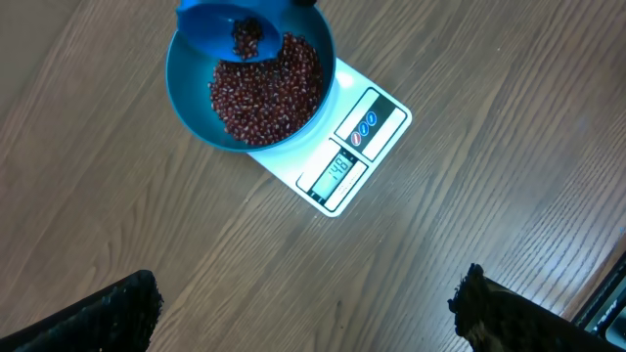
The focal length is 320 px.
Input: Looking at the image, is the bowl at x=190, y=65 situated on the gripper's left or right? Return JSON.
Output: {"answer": "left"}
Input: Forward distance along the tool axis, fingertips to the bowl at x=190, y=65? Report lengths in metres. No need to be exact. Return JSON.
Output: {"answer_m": 0.28}
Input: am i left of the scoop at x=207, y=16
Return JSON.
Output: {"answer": false}
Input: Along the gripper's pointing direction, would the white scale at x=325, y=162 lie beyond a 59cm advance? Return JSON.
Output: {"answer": false}
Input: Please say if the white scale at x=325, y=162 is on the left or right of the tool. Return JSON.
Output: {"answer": "right"}
